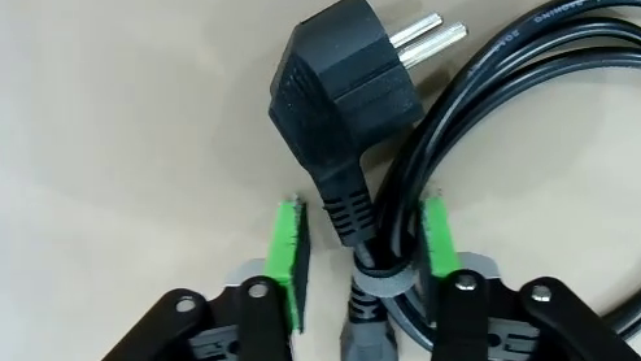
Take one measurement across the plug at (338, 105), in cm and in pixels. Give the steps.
Physical span ≈ 3.3 cm
Edge pixels: (275, 76), (398, 132)
Span in pixels = √((398 − 275)² + (132 − 76)²) = 135 px
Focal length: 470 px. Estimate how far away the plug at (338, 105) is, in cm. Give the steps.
Depth = focal length × physical span ÷ span in pixels = 470 × 3.3 ÷ 135 = 11.5 cm
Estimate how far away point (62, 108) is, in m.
0.137
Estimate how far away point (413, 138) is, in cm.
14.0
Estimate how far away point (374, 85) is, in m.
0.108
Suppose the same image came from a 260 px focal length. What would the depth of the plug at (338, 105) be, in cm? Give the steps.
Depth = focal length × physical span ÷ span in pixels = 260 × 3.3 ÷ 135 = 6.4 cm
